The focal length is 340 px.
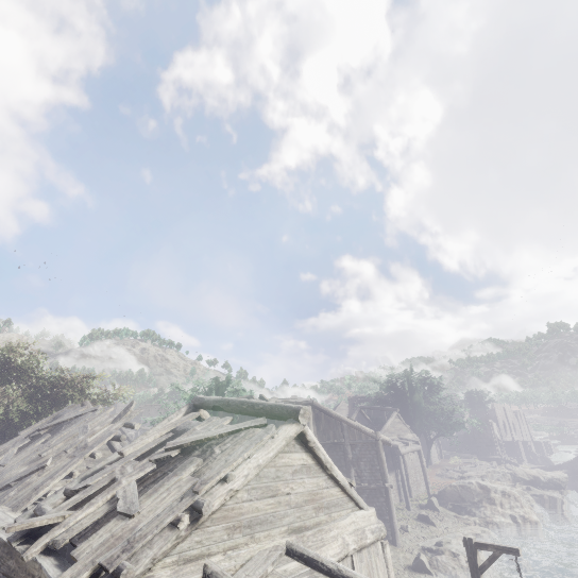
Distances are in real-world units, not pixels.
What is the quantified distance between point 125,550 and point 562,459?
101m

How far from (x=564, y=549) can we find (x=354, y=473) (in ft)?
56.6

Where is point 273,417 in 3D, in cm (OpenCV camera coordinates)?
(-42, 350, 908)

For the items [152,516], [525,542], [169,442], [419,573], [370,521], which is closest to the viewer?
[152,516]

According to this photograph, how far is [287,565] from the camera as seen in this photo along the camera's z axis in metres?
7.00

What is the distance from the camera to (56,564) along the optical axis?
558 cm

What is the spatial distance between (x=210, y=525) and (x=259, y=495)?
4.36 feet

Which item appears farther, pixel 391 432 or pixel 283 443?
pixel 391 432

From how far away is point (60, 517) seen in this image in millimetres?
6577

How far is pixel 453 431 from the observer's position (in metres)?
44.0

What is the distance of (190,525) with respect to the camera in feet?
19.6

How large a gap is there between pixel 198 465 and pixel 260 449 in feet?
4.49

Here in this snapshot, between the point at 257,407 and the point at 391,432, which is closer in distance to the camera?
the point at 257,407

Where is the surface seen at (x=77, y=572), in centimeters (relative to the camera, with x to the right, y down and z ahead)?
(-322, 434, 513)

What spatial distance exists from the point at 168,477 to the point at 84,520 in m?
1.58

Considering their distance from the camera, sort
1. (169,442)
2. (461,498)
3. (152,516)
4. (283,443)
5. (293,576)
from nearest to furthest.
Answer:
(152,516)
(293,576)
(283,443)
(169,442)
(461,498)

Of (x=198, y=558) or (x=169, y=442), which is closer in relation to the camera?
(x=198, y=558)

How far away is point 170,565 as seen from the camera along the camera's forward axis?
5.72 metres

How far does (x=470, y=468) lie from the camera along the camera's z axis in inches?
1836

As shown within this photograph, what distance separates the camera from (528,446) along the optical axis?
67.3 meters

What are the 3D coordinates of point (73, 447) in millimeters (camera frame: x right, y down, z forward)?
(-7558, 5691, 11824)

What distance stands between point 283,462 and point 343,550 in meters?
3.19

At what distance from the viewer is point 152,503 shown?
6.34 metres
